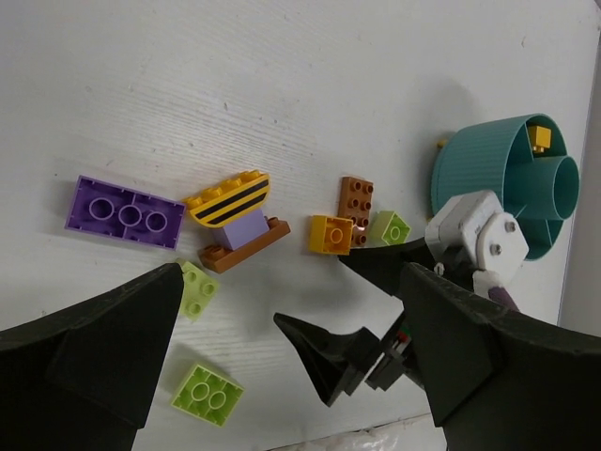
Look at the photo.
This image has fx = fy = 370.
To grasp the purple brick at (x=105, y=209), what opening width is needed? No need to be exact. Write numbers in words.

thirty-one millimetres

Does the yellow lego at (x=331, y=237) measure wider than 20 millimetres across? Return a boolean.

true

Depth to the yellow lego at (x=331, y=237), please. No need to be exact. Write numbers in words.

three hundred fourteen millimetres

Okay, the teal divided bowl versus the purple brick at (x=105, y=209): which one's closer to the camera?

the purple brick

